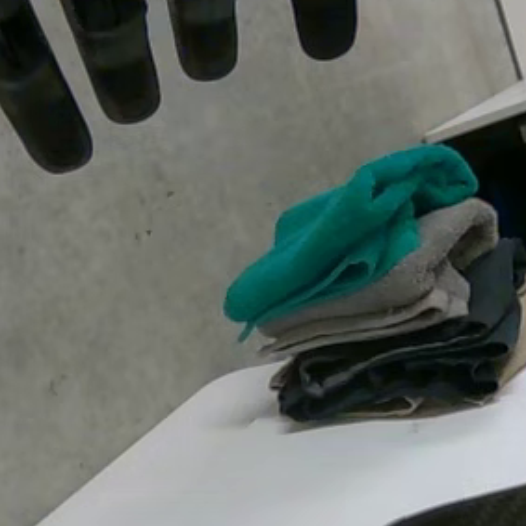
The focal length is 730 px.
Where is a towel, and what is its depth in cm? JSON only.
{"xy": [339, 240], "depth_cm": 57.0}
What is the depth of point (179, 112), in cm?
101.4
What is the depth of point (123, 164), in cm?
90.7
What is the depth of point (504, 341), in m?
0.567
